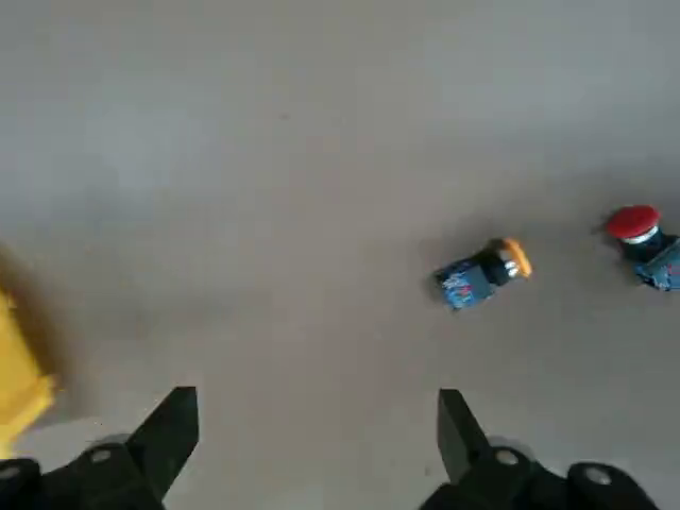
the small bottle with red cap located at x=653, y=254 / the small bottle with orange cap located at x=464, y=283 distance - 17.4 cm
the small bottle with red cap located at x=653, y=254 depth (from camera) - 36.7 cm
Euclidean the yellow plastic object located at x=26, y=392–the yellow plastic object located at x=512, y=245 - 47.3 cm
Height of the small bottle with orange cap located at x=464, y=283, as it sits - 2.9 cm
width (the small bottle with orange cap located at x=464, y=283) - 3.7 cm
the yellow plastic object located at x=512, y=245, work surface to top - 3.0 cm
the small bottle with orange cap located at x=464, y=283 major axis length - 7.7 cm
